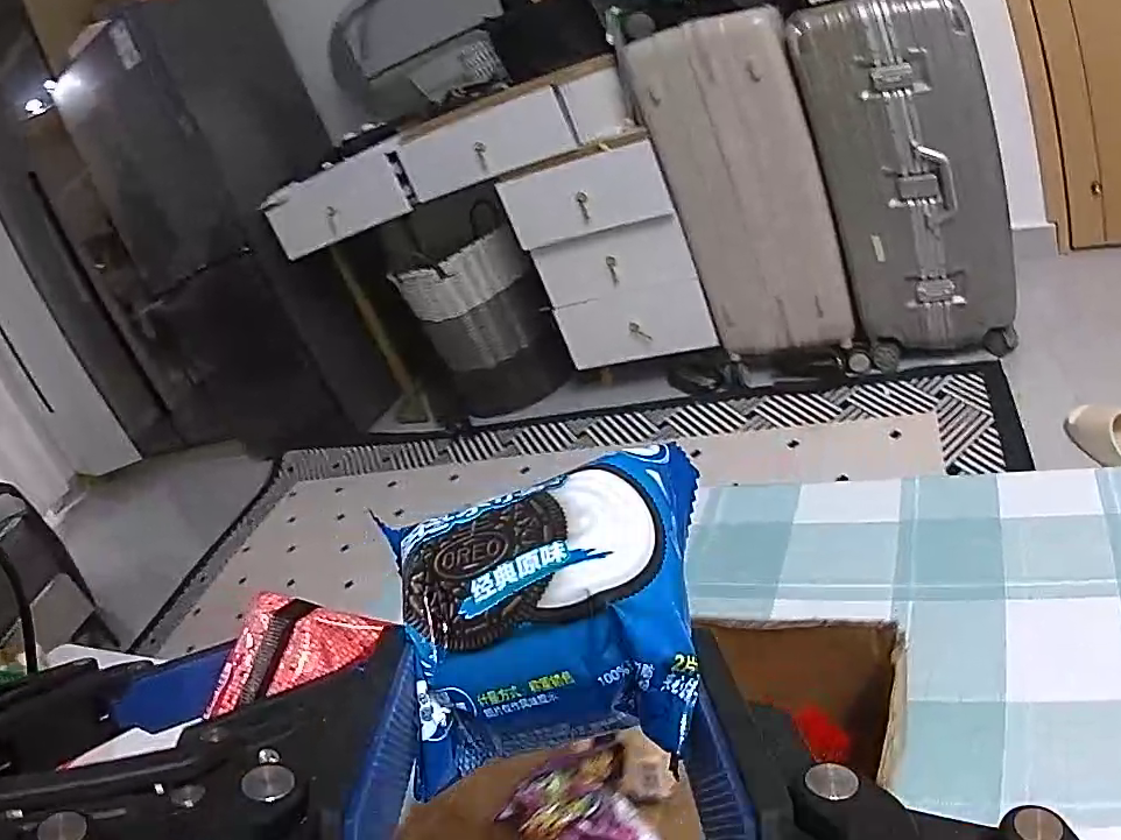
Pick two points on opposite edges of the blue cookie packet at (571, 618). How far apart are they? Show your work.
True span ~ 4.5 cm
Opposite edges: (408, 641), (686, 603)
Apparent span = sqrt((686 - 408)**2 + (641 - 603)**2) = 281 px
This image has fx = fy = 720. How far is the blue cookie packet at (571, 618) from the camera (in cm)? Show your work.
Distance from the camera = focal length * true span / apparent span = 720 * 4.5 / 281 = 11.5 cm
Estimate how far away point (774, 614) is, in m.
0.492
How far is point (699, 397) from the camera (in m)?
1.751
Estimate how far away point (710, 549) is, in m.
0.565
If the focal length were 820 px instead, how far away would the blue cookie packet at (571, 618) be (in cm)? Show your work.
Distance from the camera = focal length * true span / apparent span = 820 * 4.5 / 281 = 13.1 cm
